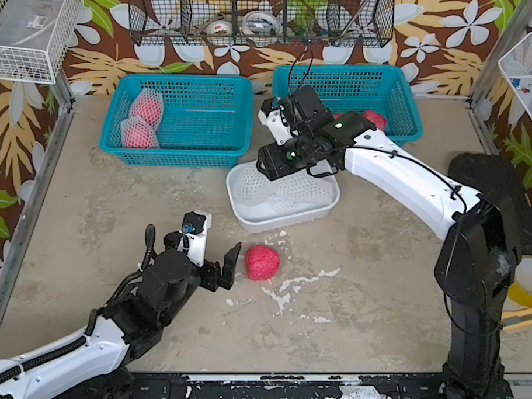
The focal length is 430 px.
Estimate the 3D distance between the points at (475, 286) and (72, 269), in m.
0.771
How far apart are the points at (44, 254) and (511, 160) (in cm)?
115.7
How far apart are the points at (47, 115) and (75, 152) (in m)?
0.175
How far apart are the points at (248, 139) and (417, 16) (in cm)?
52.4
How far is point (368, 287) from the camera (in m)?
0.899
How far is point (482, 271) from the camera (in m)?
0.505
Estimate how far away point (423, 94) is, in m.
1.268
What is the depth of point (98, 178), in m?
1.069
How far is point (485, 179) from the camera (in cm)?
97.6
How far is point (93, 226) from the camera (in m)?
0.978
